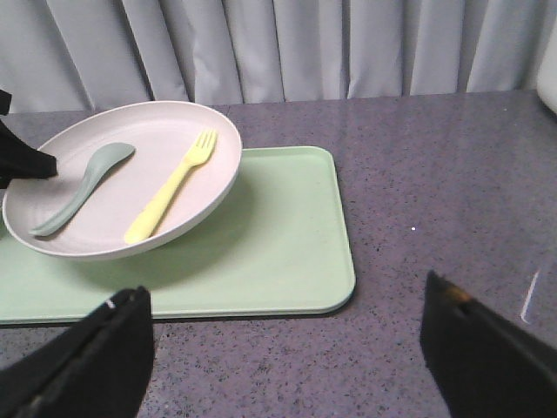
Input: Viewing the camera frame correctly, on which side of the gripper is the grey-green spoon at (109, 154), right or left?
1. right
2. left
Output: 2
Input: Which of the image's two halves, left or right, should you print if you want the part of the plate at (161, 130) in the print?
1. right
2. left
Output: 2
